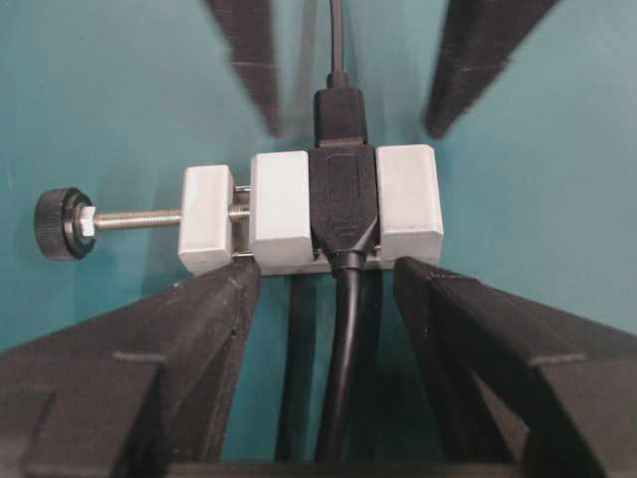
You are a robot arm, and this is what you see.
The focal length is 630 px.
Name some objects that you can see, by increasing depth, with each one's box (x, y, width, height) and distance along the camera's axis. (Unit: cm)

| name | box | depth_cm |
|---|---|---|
| black cable connector | [310, 87, 69, 375] | 15.5 |
| white clamp vise | [178, 144, 266, 131] | 15.5 |

